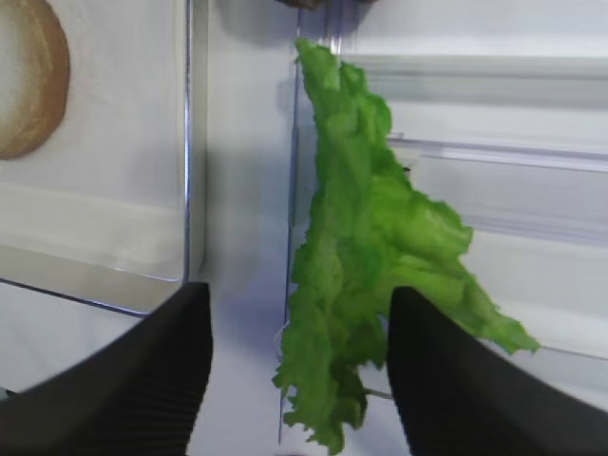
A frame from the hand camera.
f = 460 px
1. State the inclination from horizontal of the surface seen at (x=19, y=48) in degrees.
Approx. 9 deg.
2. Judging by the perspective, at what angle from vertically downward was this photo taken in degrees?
Approx. 25 deg.
